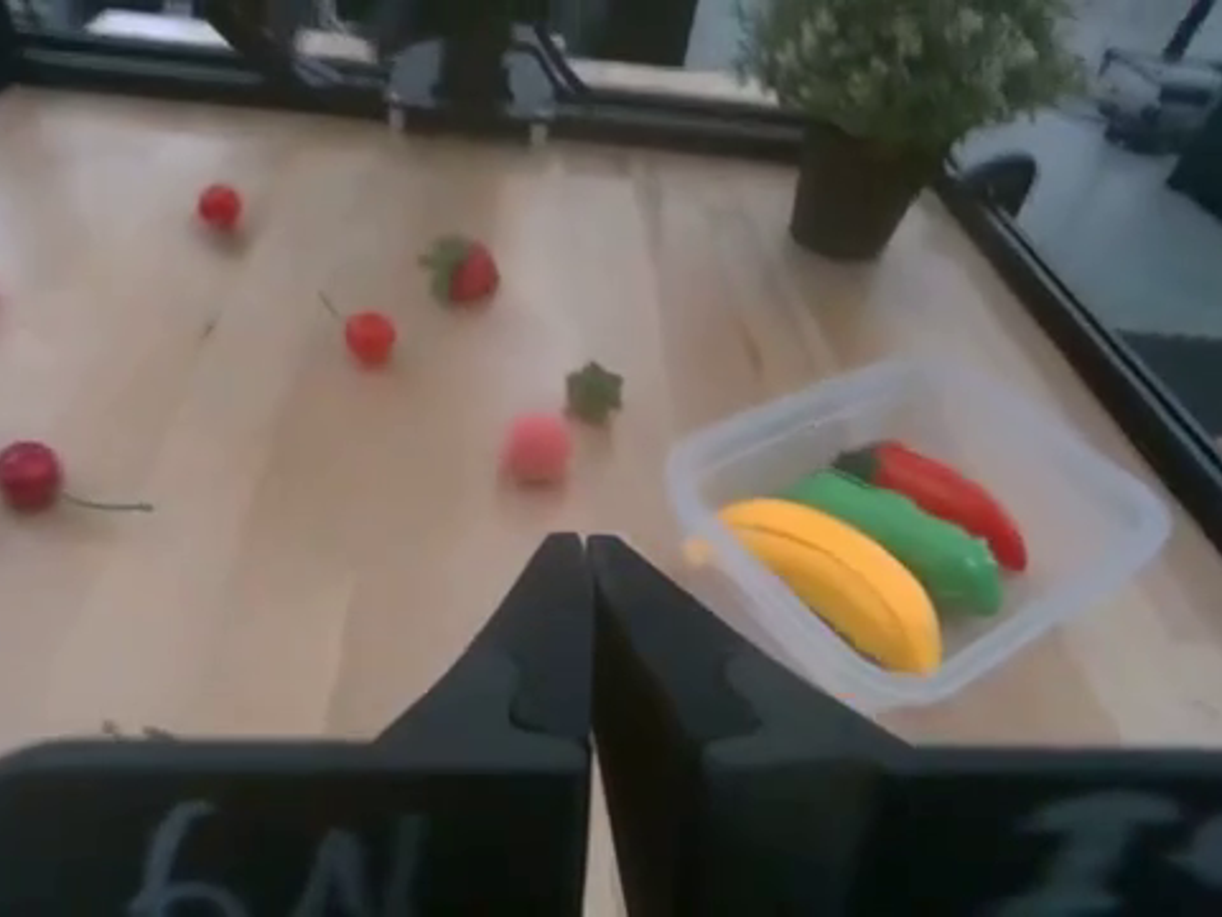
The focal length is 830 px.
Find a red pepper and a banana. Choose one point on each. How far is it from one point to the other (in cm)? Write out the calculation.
Red pepper: at (892, 467), depth ~ 34.6 cm
Banana: at (833, 564), depth ~ 29.9 cm
Gap in the image plane ~ 5.6 cm
Depth gap = 34.6 - 29.9 = 4.7 cm
Straight-line distance = sqrt(gap in the image plane**2 + depth gap**2) = sqrt(5.6**2 + 4.7**2) = 7.3 cm
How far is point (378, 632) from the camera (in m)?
0.299
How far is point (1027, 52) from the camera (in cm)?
40.2
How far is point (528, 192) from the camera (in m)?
0.571
